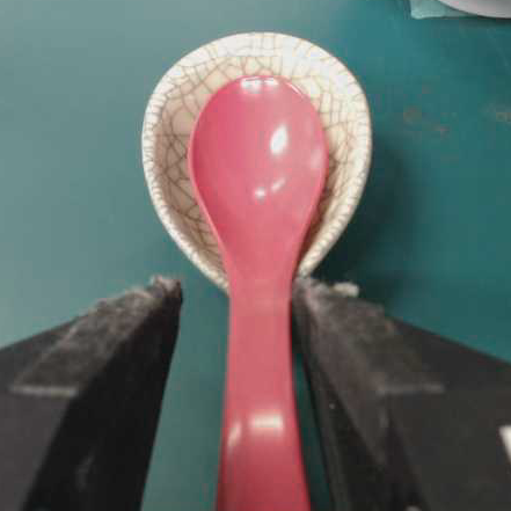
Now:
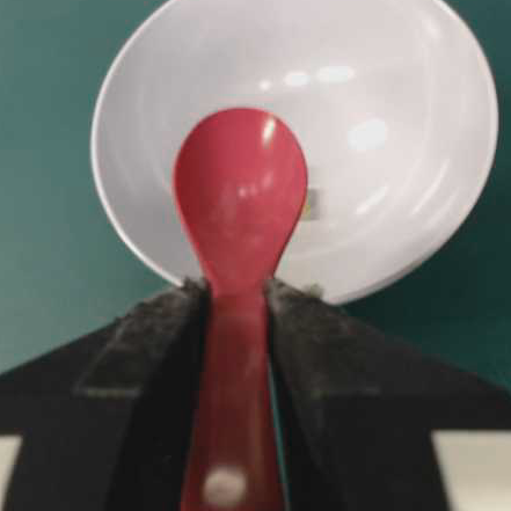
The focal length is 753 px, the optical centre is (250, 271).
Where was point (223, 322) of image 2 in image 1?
moved
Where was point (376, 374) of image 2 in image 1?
on the gripper
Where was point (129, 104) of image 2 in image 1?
out of view
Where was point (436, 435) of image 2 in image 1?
on the gripper
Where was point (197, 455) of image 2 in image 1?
moved
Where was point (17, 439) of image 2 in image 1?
on the gripper
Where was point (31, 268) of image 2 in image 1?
[147, 0]
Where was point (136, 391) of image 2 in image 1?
on the gripper
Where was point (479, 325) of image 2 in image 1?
out of view
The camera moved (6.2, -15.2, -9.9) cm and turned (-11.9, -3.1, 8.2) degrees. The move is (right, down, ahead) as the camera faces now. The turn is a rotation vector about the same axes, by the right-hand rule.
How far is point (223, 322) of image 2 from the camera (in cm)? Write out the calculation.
In image 1: it moved, so can't triangulate
Estimated depth ≈ 13.8 cm
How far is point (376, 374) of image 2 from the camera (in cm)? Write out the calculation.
In image 1: it moves with the camera, so can't triangulate
Estimated depth ≈ 9.9 cm
